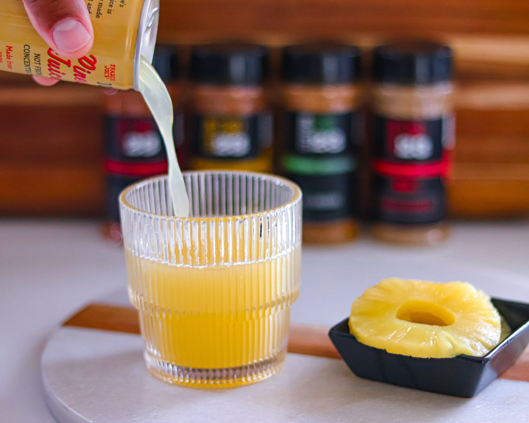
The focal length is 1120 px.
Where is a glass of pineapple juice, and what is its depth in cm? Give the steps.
Location: (213, 275)
Opposite edges: (212, 386), (216, 172)
Size in the image = sqrt((216 - 212)^2 + (386 - 172)^2) = 214 px
Real size ≈ 10.4 cm
Distance = focal length * real size / size in the image = 1120 * 10.4 / 214 = 54.4 cm
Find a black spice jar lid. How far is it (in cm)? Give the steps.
Location: (229, 64)
Opposite edges: (190, 64), (267, 64)
Size in the image = 267 - 190 = 77 px
Real size ≈ 5.0 cm
Distance = focal length * real size / size in the image = 1120 * 5.0 / 77 = 72.7 cm
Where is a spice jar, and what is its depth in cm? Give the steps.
Location: (412, 142)
Opposite edges: (409, 244), (415, 42)
Size in the image = sqrt((415 - 409)^2 + (244 - 42)^2) = 202 px
Real size ≈ 13.2 cm
Distance = focal length * real size / size in the image = 1120 * 13.2 / 202 = 73.2 cm
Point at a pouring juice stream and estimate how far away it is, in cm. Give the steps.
Location: (164, 125)
Opposite edges: (145, 59), (185, 216)
Size in the image = sqrt((185 - 145)^2 + (216 - 59)^2) = 162 px
Real size ≈ 8.2 cm
Distance = focal length * real size / size in the image = 1120 * 8.2 / 162 = 56.7 cm
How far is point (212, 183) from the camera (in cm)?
60.1
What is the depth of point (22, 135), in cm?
81.1
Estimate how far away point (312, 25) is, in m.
0.789
